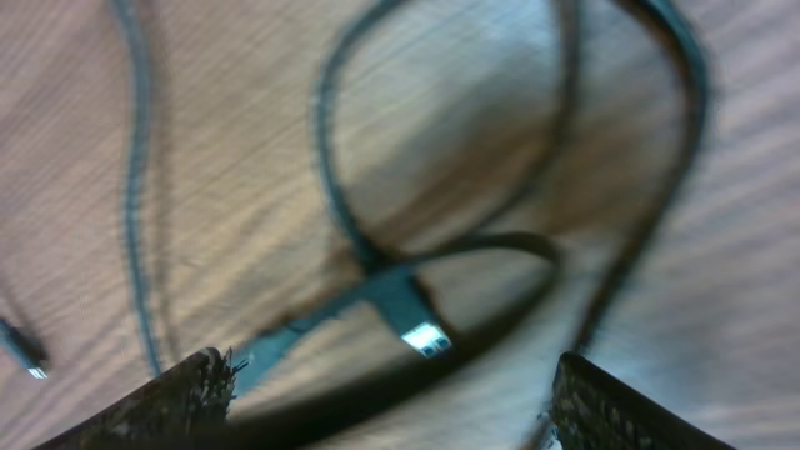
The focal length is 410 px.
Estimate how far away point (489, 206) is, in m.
0.127
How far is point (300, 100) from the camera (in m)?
0.136
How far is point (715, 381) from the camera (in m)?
0.121
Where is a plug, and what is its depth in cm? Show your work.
Location: (419, 331)
Endpoints: (384, 278), (439, 354)
Size in pixels = sqrt((439 - 384)^2 + (354 - 278)^2) = 94 px
True size: about 3.4 cm
Depth = focal length * true size / size in pixels = 410 * 3.4 / 94 = 14.8 cm
